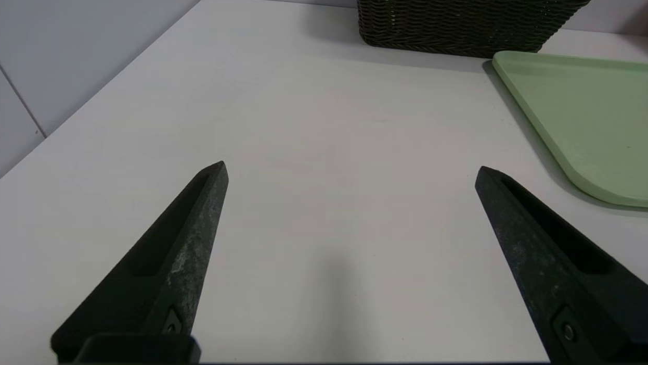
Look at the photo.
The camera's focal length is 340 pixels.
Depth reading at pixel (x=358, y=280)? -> 195 millimeters
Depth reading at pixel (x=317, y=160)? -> 271 millimeters
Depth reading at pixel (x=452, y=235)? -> 224 millimeters
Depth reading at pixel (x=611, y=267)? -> 75 millimeters
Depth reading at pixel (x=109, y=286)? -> 69 millimeters
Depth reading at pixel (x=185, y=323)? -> 81 millimeters
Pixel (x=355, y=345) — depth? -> 169 millimeters
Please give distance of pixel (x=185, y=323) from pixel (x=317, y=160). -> 199 millimeters
